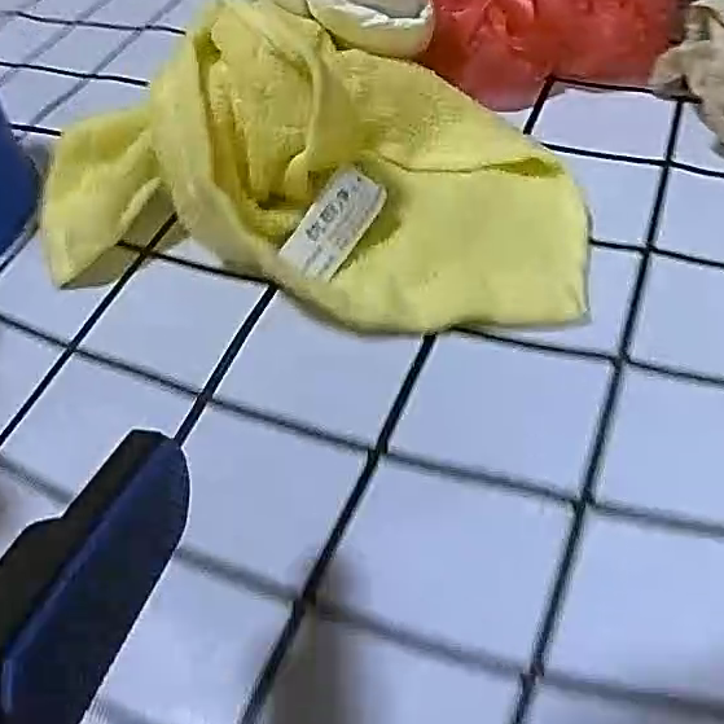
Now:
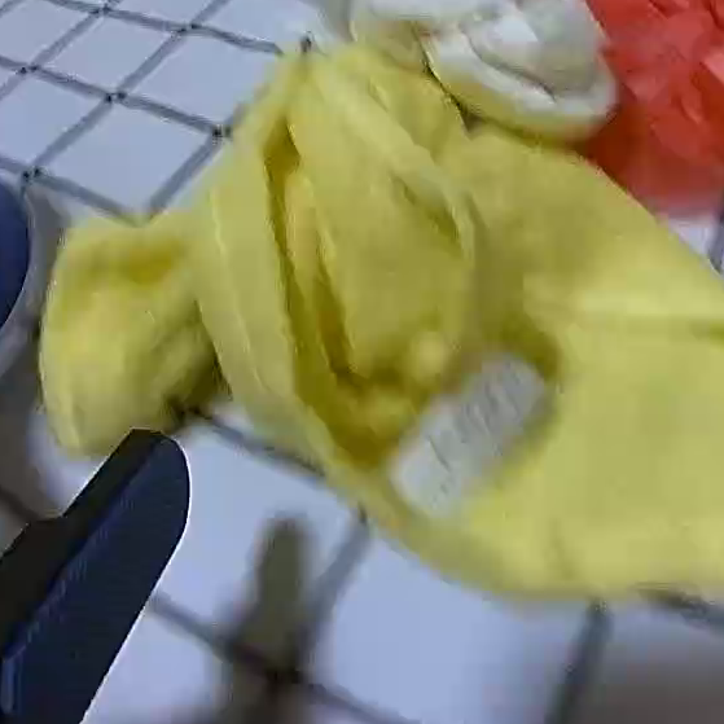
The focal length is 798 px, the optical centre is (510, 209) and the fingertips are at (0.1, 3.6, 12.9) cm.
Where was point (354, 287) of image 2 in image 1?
[250, 118]
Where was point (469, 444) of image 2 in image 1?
[331, 227]
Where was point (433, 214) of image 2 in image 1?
[298, 69]
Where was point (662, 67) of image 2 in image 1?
out of view
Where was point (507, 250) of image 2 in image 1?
[360, 117]
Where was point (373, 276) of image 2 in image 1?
[260, 106]
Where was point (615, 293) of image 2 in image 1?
[443, 149]
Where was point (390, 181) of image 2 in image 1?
[271, 50]
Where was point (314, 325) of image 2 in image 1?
[228, 154]
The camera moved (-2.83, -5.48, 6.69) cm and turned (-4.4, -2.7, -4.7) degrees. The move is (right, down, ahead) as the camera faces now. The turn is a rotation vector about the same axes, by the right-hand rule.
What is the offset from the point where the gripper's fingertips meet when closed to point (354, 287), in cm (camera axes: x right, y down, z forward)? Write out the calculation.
In image 1: (250, 118)
Lens distortion: small
Without the rotation = (250, 118) rotated by (4.4, 2.7, 4.7) degrees = (299, 37)
Shift in y = 37 - 287 = -250 px
Pixels from centre = 37 - 209 = -172 px
Depth = (focal length * move down - pixels from centre * move ahead) / shift = (798 * (-5.48) - (-172) * 6.69) / (-250) = (-4373.04 - (-1150.68)) / (-250) = -3222.36 / (-250) = 12.9 cm
Right of the camera = (x - centre x) * depth / focal length = (354 - 510) * 12.9 / 798 = -2.5 cm
Down from the camera = (y - centre y) * depth / focal length = (287 - 209) * 12.9 / 798 = 1.3 cm
From the fingertips = (right, down, depth) - fingertips = (-2.5, 1.3, 12.9) - (0.1, 3.6, 12.9) = (-2.6, -2.3, 0.0) cm
Between the fingers? no
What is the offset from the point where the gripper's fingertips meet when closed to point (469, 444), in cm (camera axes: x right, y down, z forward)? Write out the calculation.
In image 1: (331, 227)
Lens distortion: small
Without the rotation = (331, 227) rotated by (4.4, 2.7, 4.7) degrees = (371, 153)
Shift in y = 153 - 444 = -291 px
Pixels from centre = 153 - 209 = -56 px
Depth = (focal length * move down - pixels from centre * move ahead) / shift = (798 * (-5.48) - (-56) * 6.69) / (-291) = (-4373.04 - (-374.64)) / (-291) = -3998.4 / (-291) = 13.7 cm
Right of the camera ≈ -0.7 cm
Down from the camera ≈ 4.2 cm
From the fingertips = (right, down, depth) - fingertips = (-0.7, 4.2, 13.7) - (0.1, 3.6, 12.9) = (-0.8, 0.6, 0.8) cm
Between the fingers? maybe
